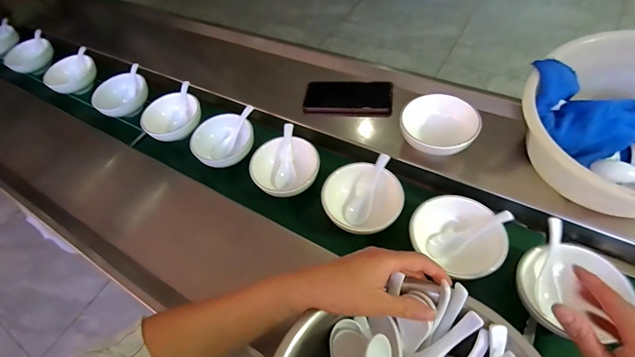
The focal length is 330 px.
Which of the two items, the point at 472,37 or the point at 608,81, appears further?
the point at 472,37

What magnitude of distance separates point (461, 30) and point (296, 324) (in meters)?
2.322

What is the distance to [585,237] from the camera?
486mm

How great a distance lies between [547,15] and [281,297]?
259.5 centimetres

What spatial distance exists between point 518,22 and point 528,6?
166 mm

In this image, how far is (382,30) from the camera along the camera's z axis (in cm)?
222.4

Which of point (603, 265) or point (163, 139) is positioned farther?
point (163, 139)

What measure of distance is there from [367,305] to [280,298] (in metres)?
0.080

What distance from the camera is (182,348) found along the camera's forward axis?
1.007ft

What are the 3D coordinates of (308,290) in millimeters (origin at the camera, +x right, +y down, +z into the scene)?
(-8, 102, 295)

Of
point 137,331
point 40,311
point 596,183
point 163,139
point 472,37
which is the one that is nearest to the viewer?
point 137,331

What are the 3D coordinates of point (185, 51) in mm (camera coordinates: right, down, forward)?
(-439, -422, 1088)

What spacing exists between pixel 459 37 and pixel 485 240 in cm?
203.8

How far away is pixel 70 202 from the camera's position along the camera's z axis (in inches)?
46.96

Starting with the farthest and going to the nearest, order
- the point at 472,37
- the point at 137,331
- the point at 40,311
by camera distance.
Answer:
the point at 472,37 > the point at 40,311 > the point at 137,331

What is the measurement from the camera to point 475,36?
2.109 m

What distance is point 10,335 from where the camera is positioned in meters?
1.405

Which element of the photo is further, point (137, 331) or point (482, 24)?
point (482, 24)

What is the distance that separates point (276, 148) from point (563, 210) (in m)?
0.446

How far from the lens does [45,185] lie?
43.73 inches

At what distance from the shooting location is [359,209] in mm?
518

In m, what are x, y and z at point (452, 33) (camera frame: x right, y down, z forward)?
(0.847, -0.907, 2.141)

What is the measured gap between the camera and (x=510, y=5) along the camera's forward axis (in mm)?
2234
